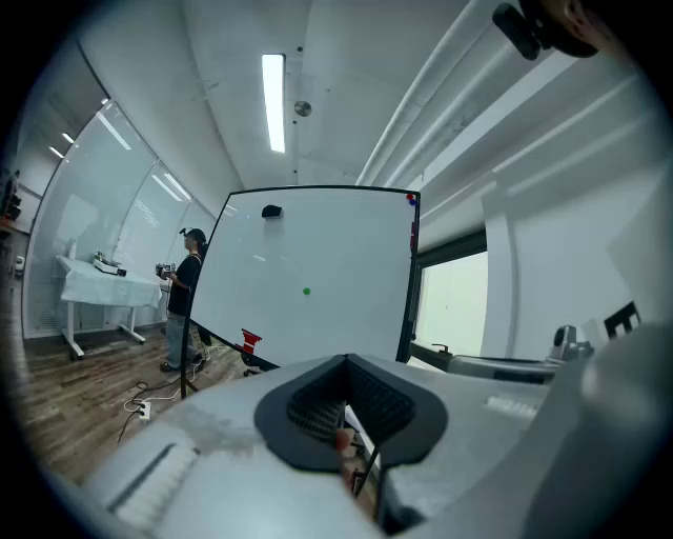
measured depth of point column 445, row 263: 1171 mm
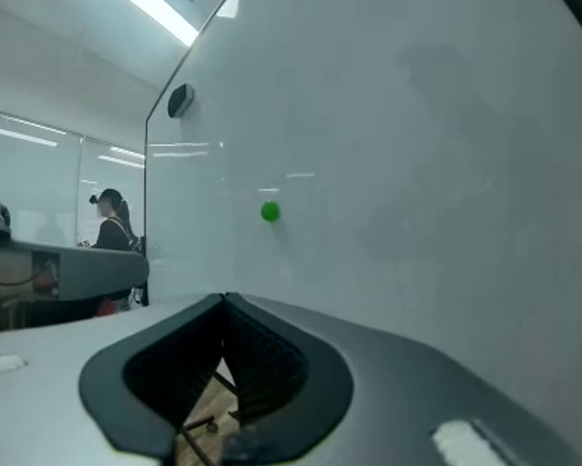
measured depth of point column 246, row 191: 370 mm
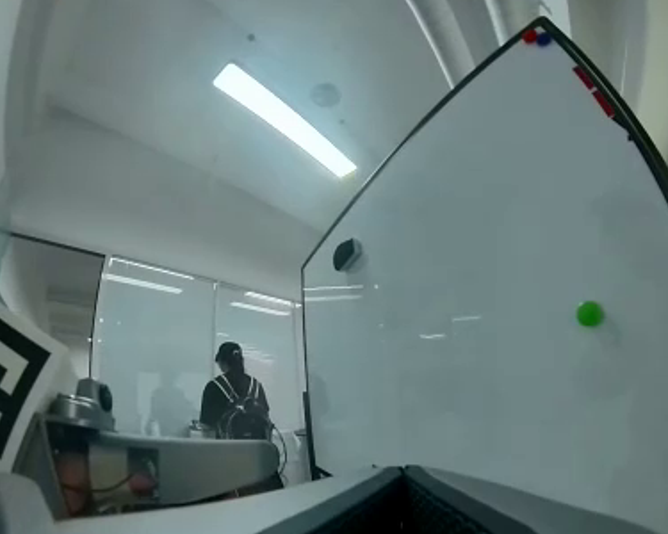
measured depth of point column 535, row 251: 315 mm
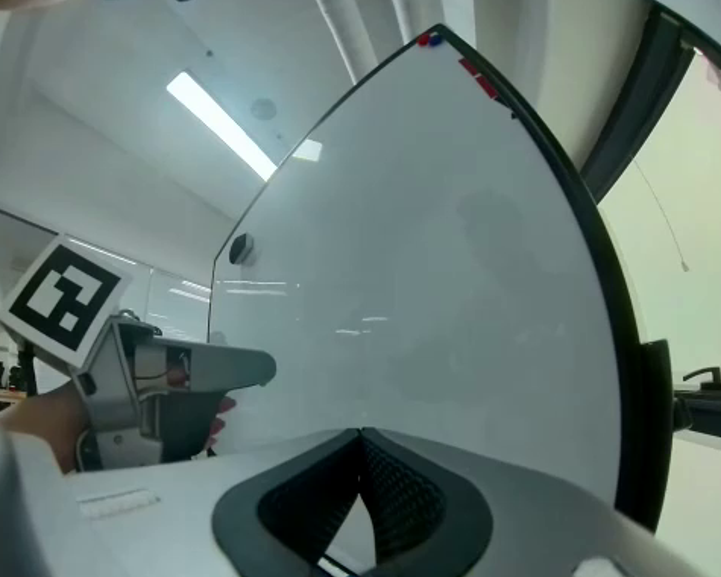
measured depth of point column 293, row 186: 509 mm
